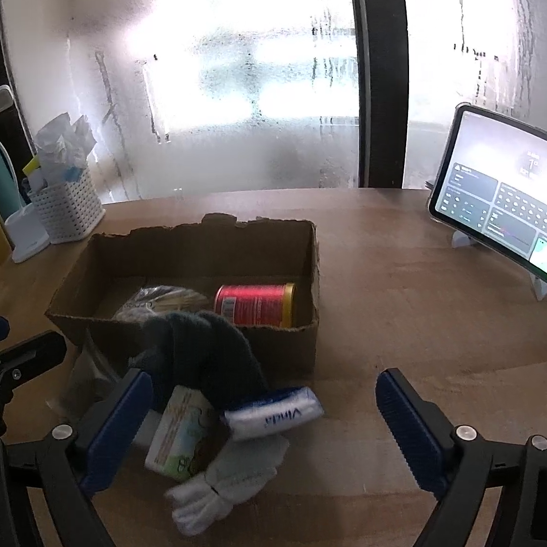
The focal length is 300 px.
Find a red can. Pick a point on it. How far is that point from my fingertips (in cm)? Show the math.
Where the fingertips would meet: at (267, 369), depth ~ 12.9 cm
Red can: at (256, 304), depth ~ 22.0 cm
Ahead = object depth - fingertip depth = 22.0 - 12.9 = 9.1 cm
Right of the fingertips ~ -0.7 cm
Down from the fingertips ~ -2.4 cm
Straight-line distance = sqrt(ahead**2 + right**2 + down**2) = sqrt(9.1**2 + (-0.7)**2 + (-2.4)**2) = 9.4 cm
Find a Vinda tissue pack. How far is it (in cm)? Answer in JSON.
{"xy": [273, 412], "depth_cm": 15.0}
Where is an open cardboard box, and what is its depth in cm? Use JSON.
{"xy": [293, 342], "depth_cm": 20.3}
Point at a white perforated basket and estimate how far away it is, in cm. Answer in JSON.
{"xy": [68, 210], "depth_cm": 39.7}
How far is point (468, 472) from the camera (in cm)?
5.0
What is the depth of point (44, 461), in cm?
5.1
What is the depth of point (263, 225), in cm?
27.5
